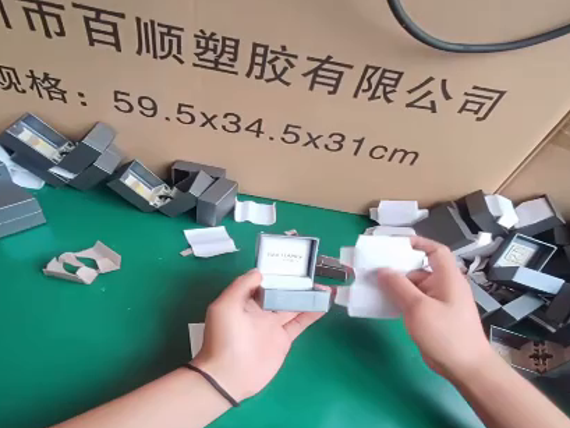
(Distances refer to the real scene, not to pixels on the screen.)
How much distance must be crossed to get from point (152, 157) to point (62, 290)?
0.660 ft

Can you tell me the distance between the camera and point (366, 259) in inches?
13.05

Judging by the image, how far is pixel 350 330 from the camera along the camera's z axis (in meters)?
0.358

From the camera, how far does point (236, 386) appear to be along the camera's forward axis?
0.882 feet

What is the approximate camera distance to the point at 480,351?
273 mm

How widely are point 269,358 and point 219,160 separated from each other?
27.0 cm

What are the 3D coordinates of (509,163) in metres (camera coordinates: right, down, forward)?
(0.217, -0.061, 0.446)

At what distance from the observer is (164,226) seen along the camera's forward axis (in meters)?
0.444

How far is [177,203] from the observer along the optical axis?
0.461 m

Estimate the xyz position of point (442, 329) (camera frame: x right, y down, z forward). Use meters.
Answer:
(0.105, 0.101, 0.280)

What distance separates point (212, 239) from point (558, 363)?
0.340m

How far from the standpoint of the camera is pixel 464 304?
291mm

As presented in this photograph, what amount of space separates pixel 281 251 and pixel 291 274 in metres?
0.025

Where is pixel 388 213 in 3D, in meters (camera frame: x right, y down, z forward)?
(0.111, 0.001, 0.481)

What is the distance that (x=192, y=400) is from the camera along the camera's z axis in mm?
255

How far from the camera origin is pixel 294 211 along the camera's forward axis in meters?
0.496

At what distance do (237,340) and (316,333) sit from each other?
93mm
